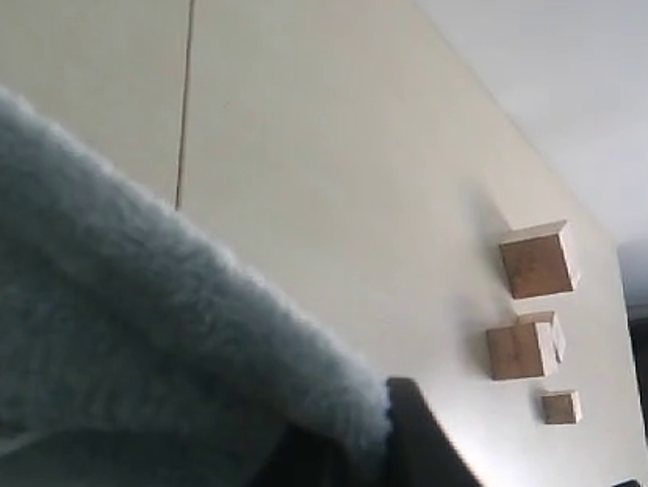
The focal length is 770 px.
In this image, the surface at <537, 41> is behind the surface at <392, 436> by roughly 0.871m.
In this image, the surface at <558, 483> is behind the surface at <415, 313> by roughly 0.257m.
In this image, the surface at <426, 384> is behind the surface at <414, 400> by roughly 0.621m.
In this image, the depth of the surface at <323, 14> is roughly 0.697m.
